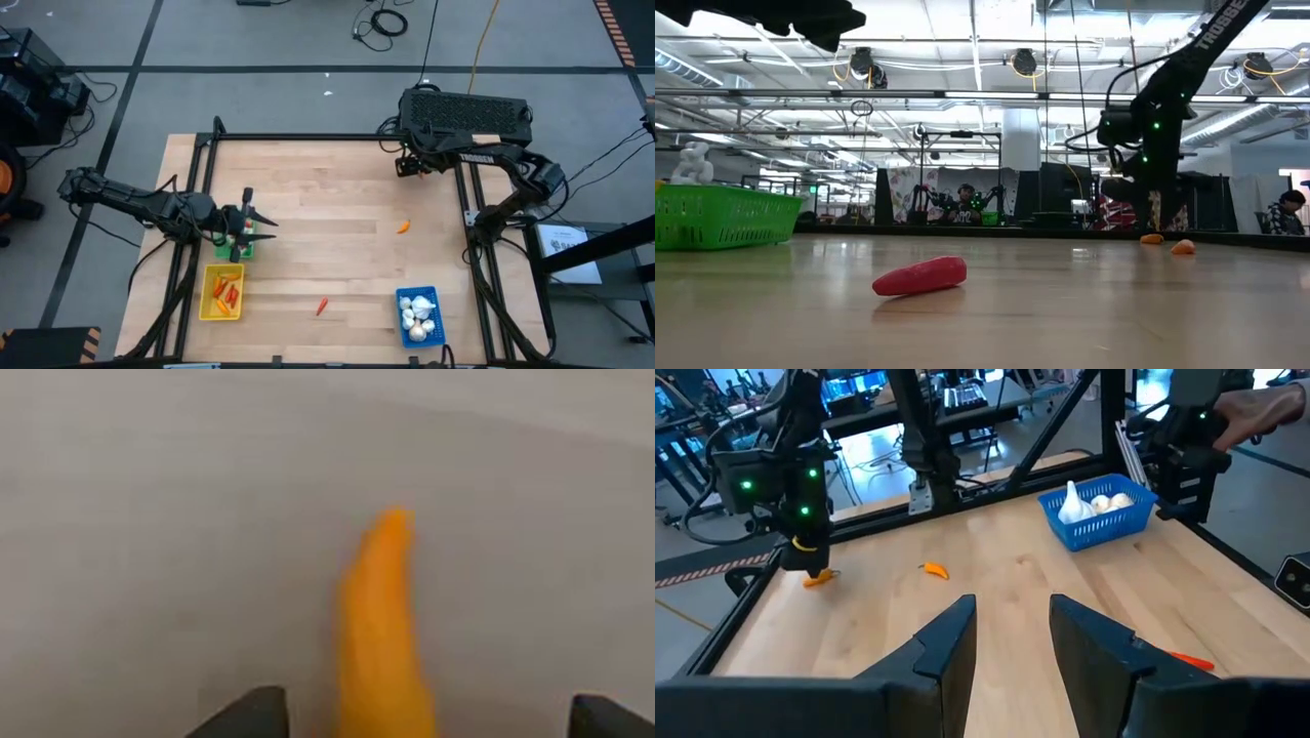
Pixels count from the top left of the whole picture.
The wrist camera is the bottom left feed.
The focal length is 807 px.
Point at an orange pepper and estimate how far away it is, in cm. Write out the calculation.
Location: (394, 704)
Endpoints: (334, 727), (434, 713)
Apparent span = sqrt((434 - 334)^2 + (727 - 713)^2) = 101 px
True span ≈ 1.5 cm
Depth = focal length * true span / apparent span = 807 * 1.5 / 101 = 12.0 cm
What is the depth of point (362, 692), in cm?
11.8
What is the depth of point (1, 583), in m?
0.12
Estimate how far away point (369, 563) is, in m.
0.12
